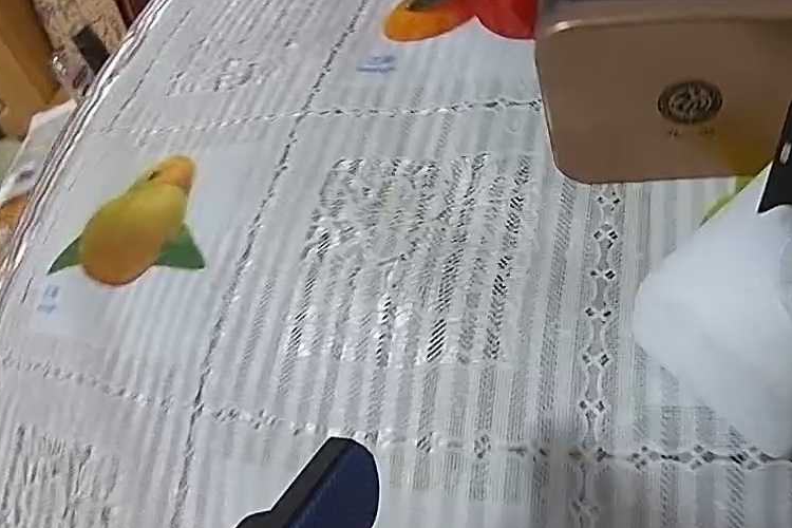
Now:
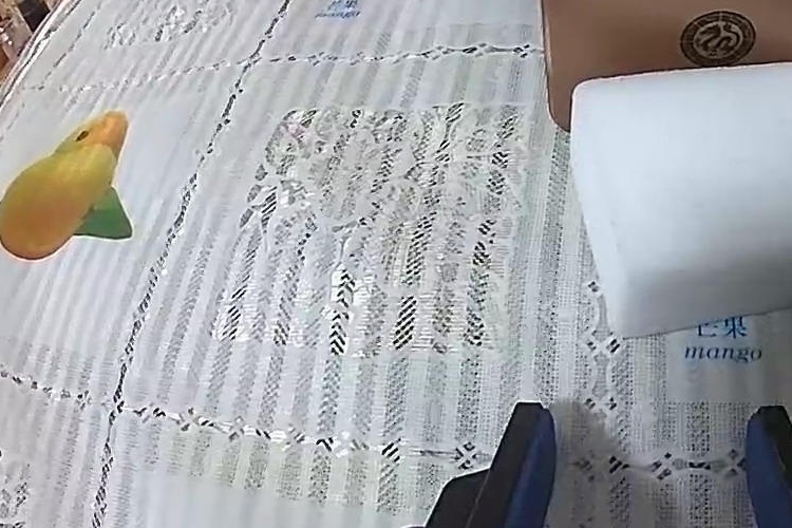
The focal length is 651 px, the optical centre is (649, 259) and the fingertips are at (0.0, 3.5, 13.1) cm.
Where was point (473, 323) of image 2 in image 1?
[491, 341]
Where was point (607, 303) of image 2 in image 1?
[600, 325]
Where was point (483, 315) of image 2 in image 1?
[499, 334]
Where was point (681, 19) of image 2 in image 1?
[656, 89]
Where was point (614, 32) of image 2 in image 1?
[599, 104]
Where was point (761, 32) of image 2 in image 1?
[727, 94]
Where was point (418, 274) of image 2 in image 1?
[448, 301]
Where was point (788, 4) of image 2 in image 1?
[750, 70]
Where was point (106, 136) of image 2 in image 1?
[175, 177]
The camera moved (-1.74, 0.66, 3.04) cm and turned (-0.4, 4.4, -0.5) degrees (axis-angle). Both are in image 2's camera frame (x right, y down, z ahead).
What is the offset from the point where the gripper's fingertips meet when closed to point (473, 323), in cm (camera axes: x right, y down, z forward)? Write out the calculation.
Same point in image 1: (491, 341)
Lens distortion: small
With the camera's turn undone = (491, 341) rotated by (0.4, -4.4, 0.5) degrees = (436, 337)
Parallax in x = 436 - 473 = -37 px
Pixels from centre = 436 - 649 = -213 px
Depth = (focal length * move right - pixels from centre * move ahead) / parallax = (651 * (-1.74) - (-213) * 3.04) / (-37) = (-1132.74 - (-647.52)) / (-37) = -485.22 / (-37) = 13.1 cm
Right of the camera = (x - centre x) * depth / focal length = (473 - 649) * 13.1 / 651 = -3.5 cm
Down from the camera = (y - centre y) * depth / focal length = (323 - 259) * 13.1 / 651 = 1.3 cm
Offset = (right, down, depth) - fingertips = (-3.5, 1.3, 13.1) - (0.0, 3.5, 13.1) = (-3.5, -2.2, 0.0) cm
Between the fingers? no
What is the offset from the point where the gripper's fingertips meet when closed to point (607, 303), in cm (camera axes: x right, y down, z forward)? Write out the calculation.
Same point in image 1: (600, 325)
Lens distortion: small
With the camera's turn undone = (600, 325) rotated by (0.4, -4.4, 0.5) degrees = (549, 320)
Parallax in x = 549 - 607 = -58 px
Pixels from centre = 549 - 649 = -100 px
Depth = (focal length * move right - pixels from centre * move ahead) / parallax = (651 * (-1.74) - (-100) * 3.04) / (-58) = (-1132.74 - (-304)) / (-58) = -828.74 / (-58) = 14.3 cm
Right of the camera = (x - centre x) * depth / focal length = (607 - 649) * 14.3 / 651 = -0.9 cm
Down from the camera = (y - centre y) * depth / focal length = (303 - 259) * 14.3 / 651 = 1.0 cm
Offset = (right, down, depth) - fingertips = (-0.9, 1.0, 14.3) - (0.0, 3.5, 13.1) = (-0.9, -2.5, 1.2) cm
Between the fingers? no
